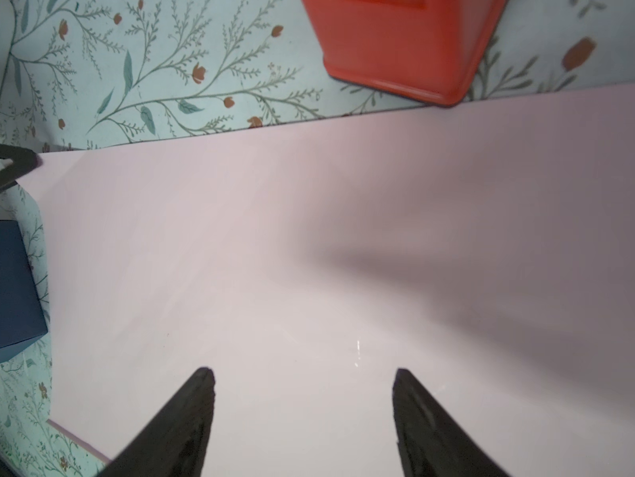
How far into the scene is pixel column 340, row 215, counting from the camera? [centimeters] about 13.5 cm
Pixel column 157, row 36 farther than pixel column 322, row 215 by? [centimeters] about 3.7 cm
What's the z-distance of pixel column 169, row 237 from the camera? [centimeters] about 18.6 cm
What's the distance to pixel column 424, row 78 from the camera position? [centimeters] about 9.7 cm
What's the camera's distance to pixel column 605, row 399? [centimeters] about 10.3 cm
